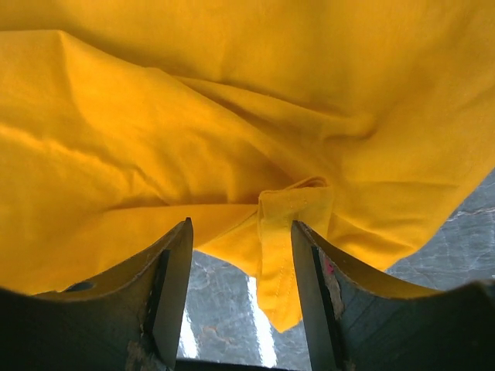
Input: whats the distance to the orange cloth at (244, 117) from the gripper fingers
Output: 66 mm
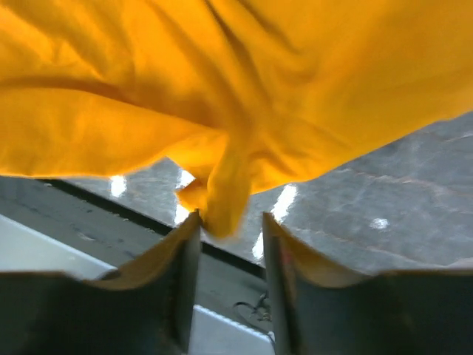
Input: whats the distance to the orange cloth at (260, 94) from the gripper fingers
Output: 78 mm
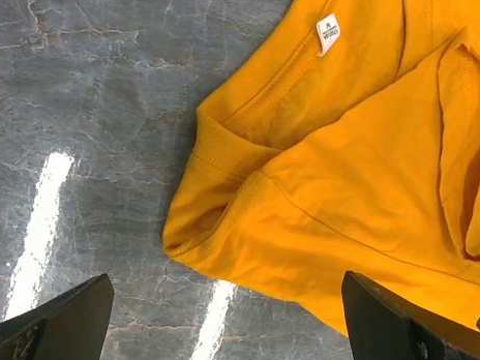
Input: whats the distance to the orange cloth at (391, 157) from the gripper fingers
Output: 146 mm
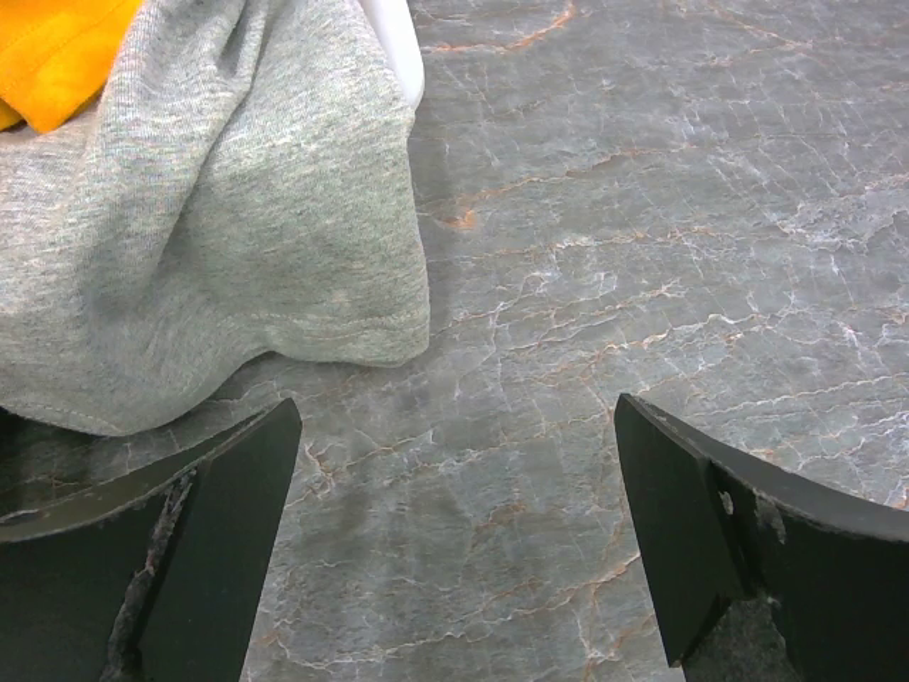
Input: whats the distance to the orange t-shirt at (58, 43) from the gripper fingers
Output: 151 mm
